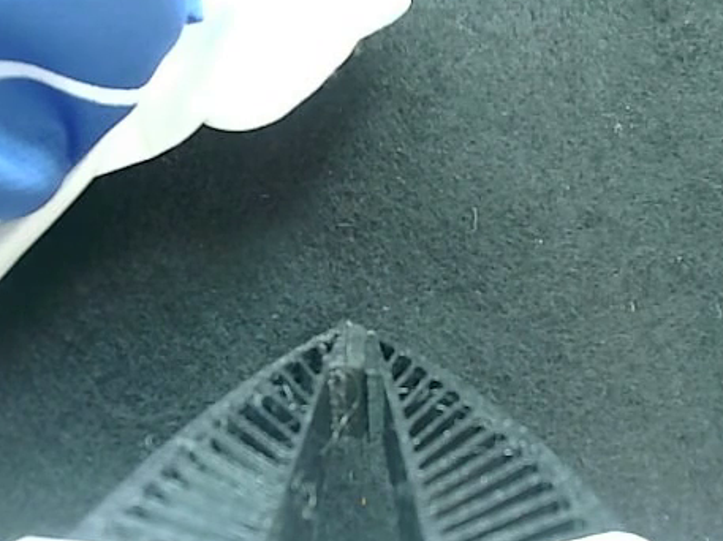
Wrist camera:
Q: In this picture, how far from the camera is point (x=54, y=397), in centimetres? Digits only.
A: 14.6
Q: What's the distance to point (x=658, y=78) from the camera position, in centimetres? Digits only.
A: 14.6
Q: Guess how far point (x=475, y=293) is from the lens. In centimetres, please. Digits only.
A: 14.5
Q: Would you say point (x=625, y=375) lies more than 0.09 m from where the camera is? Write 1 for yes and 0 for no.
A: 1
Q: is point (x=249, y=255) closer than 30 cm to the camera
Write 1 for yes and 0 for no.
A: 1
